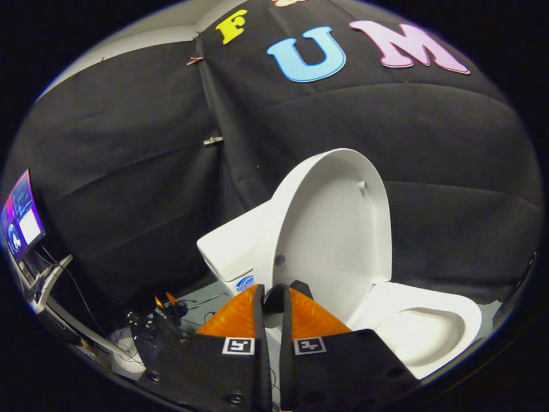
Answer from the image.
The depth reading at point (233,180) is 107.2 cm.
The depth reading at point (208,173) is 97.4 cm.
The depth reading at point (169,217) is 84.3 cm.
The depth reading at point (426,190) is 46.4 cm.
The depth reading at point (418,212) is 51.4 cm.
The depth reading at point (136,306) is 69.1 cm.
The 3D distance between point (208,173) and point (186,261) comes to 56.3 cm.
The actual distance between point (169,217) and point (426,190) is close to 110.2 cm.
